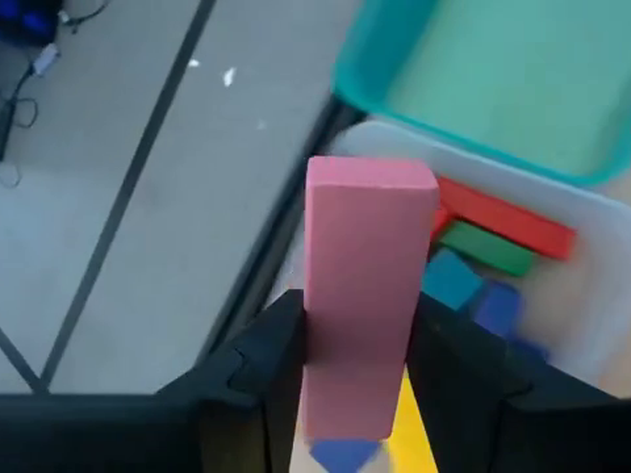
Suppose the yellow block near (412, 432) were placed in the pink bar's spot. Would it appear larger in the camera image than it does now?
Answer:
yes
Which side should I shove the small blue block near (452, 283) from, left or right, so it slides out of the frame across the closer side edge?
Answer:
left
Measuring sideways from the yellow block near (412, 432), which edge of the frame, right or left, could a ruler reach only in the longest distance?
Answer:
left
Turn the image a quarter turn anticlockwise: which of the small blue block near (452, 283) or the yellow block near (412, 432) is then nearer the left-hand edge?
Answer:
the small blue block
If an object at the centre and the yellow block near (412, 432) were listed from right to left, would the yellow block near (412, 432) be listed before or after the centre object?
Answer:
before
